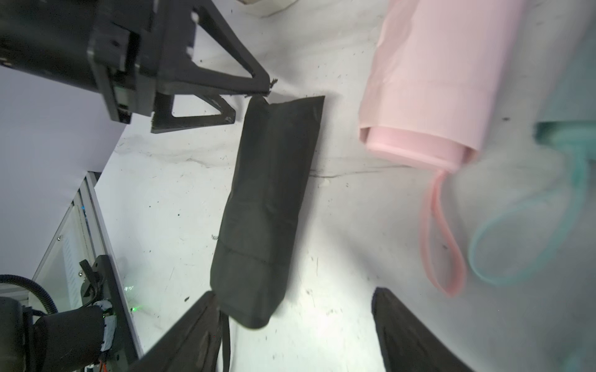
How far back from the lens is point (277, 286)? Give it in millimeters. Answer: 157 mm
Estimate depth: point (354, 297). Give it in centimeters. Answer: 14.5 cm
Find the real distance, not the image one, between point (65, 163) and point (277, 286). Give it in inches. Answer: 20.0 in
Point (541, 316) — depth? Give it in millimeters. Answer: 103 mm
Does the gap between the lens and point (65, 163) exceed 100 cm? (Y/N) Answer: N
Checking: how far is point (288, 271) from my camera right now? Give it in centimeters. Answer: 16.3 cm
